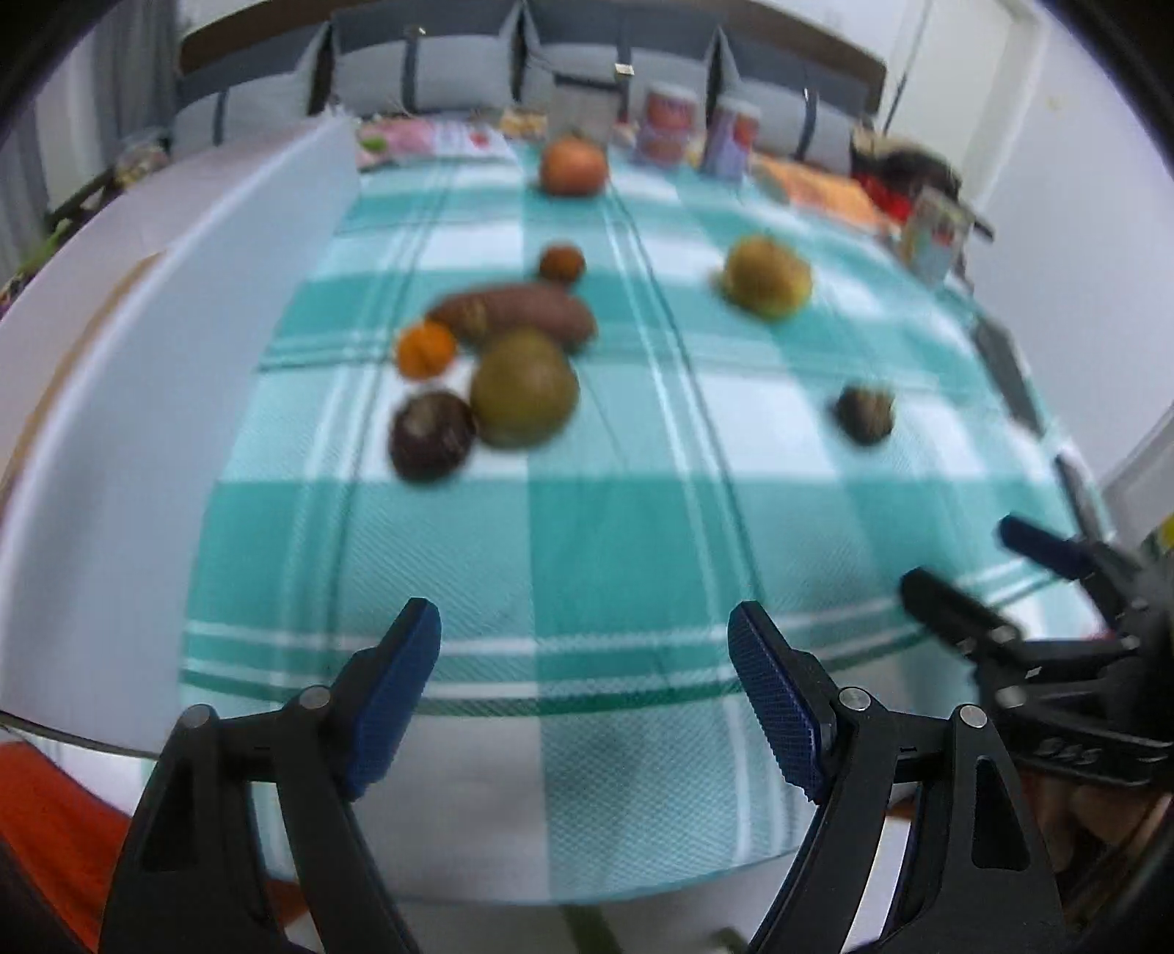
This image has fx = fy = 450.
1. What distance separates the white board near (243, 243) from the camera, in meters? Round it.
~0.17 meters
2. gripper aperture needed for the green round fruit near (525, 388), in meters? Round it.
~0.05 meters
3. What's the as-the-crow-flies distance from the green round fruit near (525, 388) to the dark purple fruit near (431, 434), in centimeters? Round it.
~4 centimeters
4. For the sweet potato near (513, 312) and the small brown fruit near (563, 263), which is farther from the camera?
the small brown fruit
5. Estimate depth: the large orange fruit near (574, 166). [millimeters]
~343 millimeters
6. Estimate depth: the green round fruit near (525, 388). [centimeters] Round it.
~18 centimeters
